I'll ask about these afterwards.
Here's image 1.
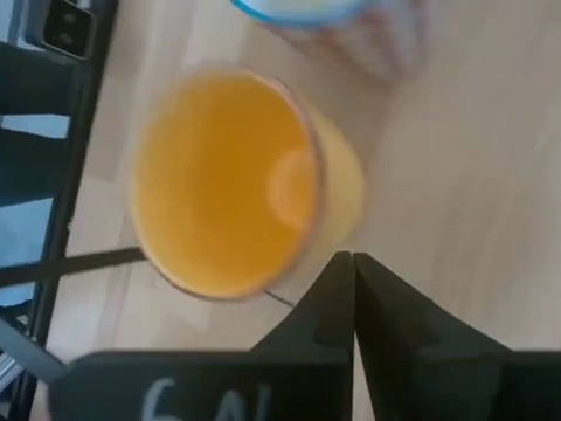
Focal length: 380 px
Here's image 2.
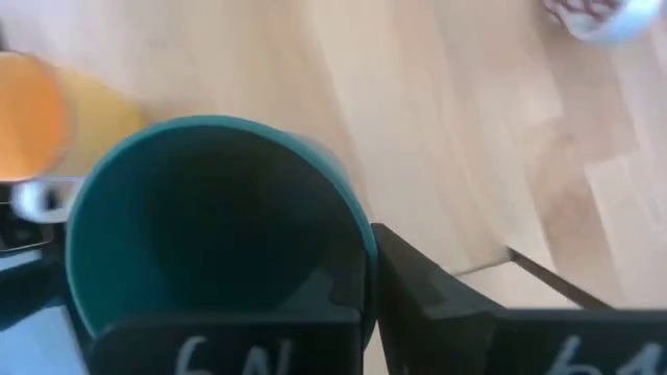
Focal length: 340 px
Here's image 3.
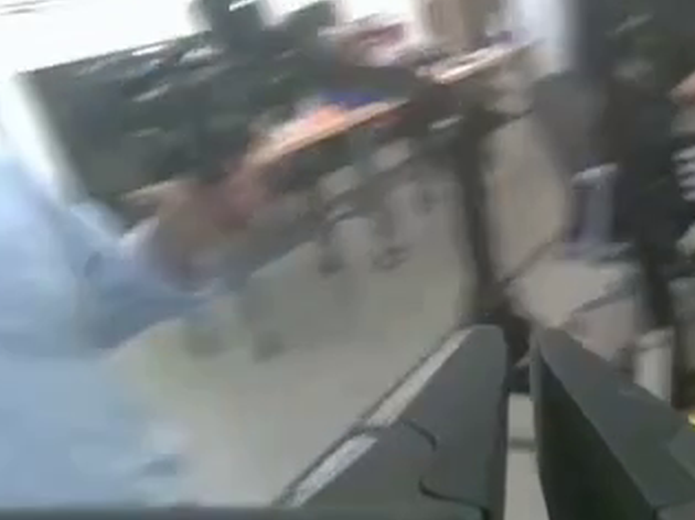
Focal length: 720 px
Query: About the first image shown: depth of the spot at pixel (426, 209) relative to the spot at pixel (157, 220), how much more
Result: That's about 4 in.
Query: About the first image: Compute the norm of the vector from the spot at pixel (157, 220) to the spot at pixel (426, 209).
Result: Roughly 7 in in a straight line.
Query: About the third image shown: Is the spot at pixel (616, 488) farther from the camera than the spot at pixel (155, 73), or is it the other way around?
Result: The spot at pixel (155, 73) is further away.
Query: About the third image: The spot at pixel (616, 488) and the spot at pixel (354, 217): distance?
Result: I'd say 139 in.
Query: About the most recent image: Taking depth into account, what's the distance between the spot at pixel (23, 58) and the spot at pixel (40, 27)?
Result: They're about 6 in apart.
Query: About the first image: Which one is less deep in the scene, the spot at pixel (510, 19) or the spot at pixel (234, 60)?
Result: The spot at pixel (510, 19) is closer to the camera.
